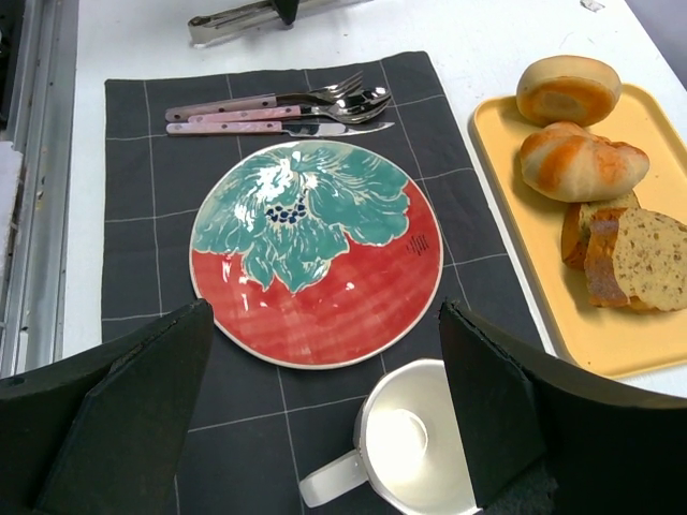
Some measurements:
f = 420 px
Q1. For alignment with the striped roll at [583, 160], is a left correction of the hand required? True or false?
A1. false

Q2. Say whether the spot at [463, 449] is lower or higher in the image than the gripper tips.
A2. lower

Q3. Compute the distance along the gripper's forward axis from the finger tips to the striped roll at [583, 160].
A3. ~222 mm

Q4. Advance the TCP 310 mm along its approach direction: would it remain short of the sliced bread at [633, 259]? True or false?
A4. false

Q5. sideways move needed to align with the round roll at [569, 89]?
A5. right 222 mm

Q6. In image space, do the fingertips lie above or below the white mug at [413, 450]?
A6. above

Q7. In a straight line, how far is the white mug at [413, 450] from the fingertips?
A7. ~211 mm

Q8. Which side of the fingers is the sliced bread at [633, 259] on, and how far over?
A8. right 247 mm

